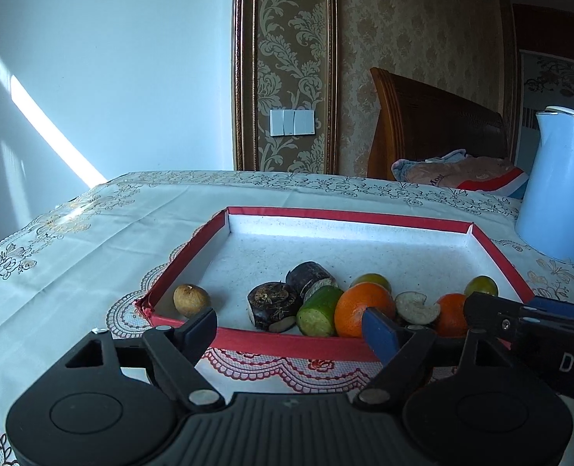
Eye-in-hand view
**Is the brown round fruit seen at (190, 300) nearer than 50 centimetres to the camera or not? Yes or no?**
yes

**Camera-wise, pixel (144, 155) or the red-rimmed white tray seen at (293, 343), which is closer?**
red-rimmed white tray seen at (293, 343)

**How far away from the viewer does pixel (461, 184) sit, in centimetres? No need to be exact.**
95

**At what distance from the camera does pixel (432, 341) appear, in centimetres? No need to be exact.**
8

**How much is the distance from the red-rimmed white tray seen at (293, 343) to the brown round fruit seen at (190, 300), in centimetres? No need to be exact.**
9

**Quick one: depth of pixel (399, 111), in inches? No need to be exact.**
44

